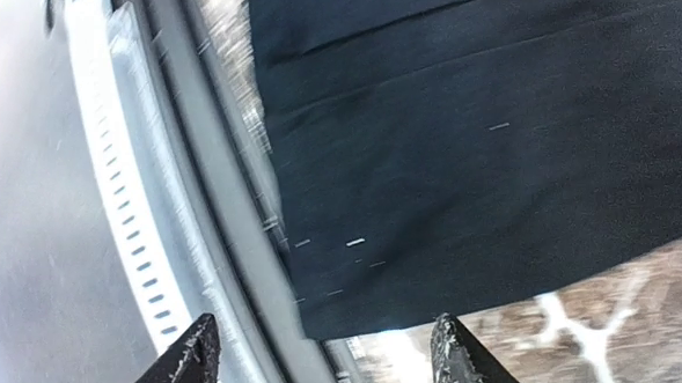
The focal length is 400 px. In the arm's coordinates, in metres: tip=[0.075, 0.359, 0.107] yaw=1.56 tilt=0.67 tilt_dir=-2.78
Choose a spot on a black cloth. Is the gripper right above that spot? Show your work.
Black cloth: pixel (477, 24)
Going straight down, the gripper lands at: (378, 274)
Offset right in the image ≈ 0.054 m
Offset up in the image ≈ 0.122 m
Image right, in the arm's axes = (cos(yaw), sin(yaw)) = (cos(1.56), sin(1.56)) = (0.011, 1.000)
Image up, in the arm's axes = (-sin(yaw), cos(yaw)) = (-1.000, 0.011)
Move = offset right * image right + offset up * image up = 0.054 * (0.011, 1.000) + 0.122 * (-1.000, 0.011) = (-0.121, 0.055) m
New position = tip + move = (0.075, 0.359) + (-0.121, 0.055) = (-0.046, 0.414) m
Distance to move = sqrt((-0.121)^2 + 0.055^2) = 0.133 m
Lined up (within 0.02 m)? 0.133 >= 0.02, so no
